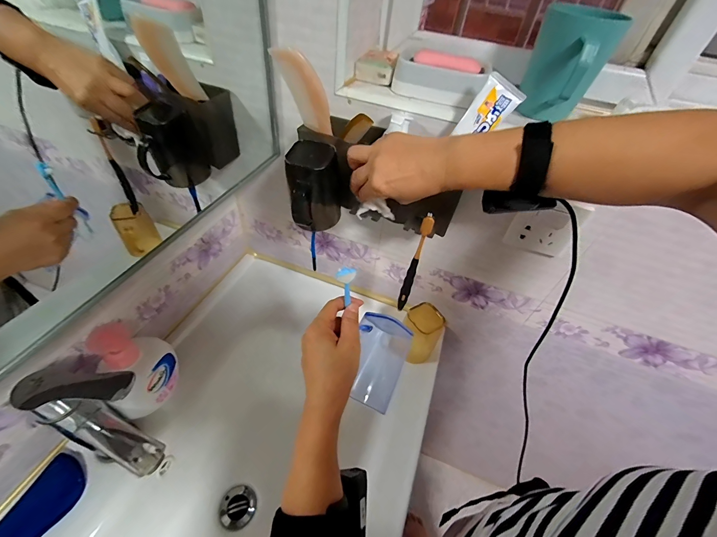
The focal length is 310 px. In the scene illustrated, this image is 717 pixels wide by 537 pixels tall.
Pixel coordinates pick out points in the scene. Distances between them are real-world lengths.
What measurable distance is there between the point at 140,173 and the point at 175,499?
2.062ft

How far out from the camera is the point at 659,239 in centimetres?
41.1

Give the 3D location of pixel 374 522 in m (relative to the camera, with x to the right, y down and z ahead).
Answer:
(0.021, 0.340, 0.417)

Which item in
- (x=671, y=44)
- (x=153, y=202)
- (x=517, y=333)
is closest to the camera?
(x=671, y=44)

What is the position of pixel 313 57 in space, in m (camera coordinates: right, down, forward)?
(-0.059, -0.274, 0.405)

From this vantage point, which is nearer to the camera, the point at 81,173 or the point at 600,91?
the point at 600,91

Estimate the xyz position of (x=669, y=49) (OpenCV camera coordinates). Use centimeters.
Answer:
(39.3, -27.7, 39.4)

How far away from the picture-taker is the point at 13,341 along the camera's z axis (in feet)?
2.152

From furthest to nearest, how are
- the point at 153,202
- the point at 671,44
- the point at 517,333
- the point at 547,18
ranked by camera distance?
the point at 153,202
the point at 517,333
the point at 671,44
the point at 547,18

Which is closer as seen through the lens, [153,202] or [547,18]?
[547,18]

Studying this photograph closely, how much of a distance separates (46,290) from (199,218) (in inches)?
19.74

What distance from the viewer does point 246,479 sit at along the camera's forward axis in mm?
537

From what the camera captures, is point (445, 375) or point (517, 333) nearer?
point (517, 333)

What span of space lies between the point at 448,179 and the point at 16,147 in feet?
3.512

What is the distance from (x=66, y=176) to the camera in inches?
29.83

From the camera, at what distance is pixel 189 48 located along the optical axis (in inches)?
19.16

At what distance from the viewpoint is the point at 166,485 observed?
45.6cm

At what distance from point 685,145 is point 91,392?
22.06 inches

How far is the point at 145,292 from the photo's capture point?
489 millimetres

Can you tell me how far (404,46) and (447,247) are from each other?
1.024 ft

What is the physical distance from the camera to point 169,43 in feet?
1.200

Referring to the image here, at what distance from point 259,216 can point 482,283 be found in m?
0.454

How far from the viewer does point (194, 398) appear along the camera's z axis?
20.43 inches
